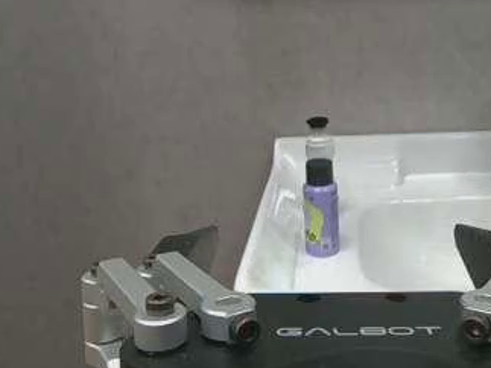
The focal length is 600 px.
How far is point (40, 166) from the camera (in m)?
1.075
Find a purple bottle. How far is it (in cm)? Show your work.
Pixel: (321, 193)
Edges: (321, 158), (321, 256)
Span in pixels = 256 - 158 = 98 px
True span ≈ 12.2 cm
Depth = focal length · true span / span in pixels = 600 · 12.2 / 98 = 74.7 cm
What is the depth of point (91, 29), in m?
1.008
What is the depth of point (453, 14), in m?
0.970
